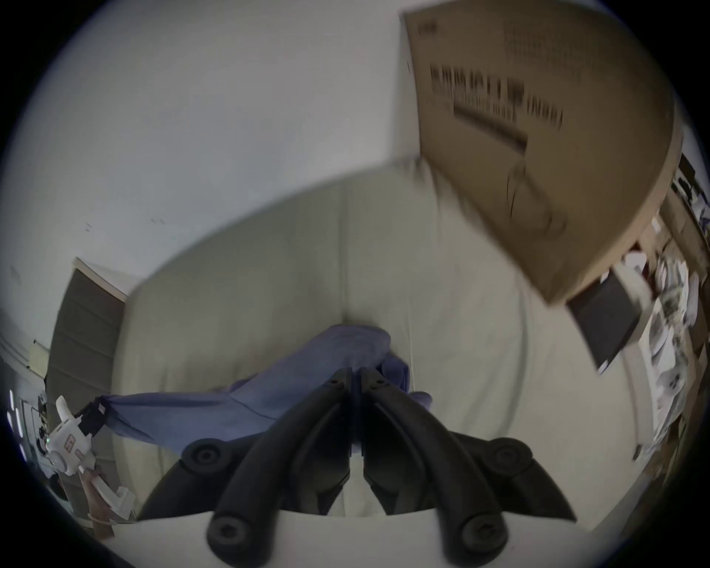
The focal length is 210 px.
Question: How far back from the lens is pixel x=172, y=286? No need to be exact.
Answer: roughly 51 cm

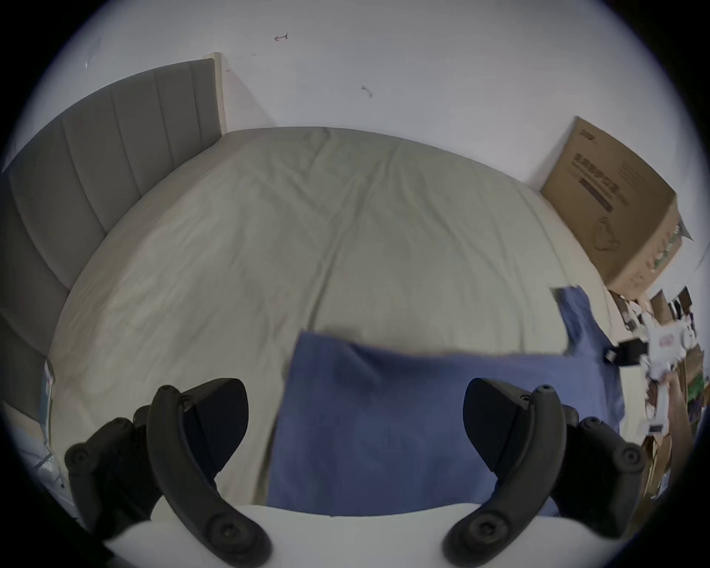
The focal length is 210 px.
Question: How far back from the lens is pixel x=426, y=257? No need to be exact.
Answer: roughly 28 cm

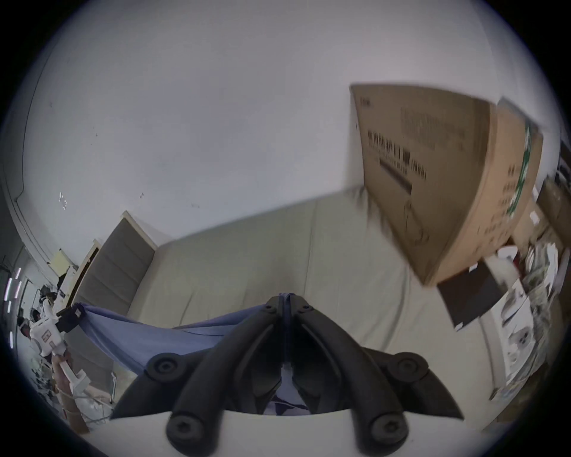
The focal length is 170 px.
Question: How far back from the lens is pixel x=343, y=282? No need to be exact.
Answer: roughly 49 cm

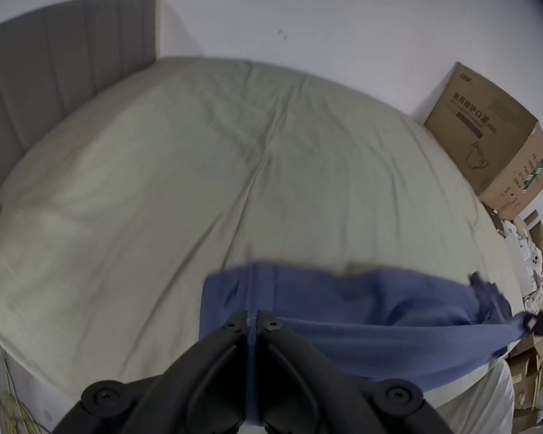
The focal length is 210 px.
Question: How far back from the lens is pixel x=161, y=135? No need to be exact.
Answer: roughly 32 cm

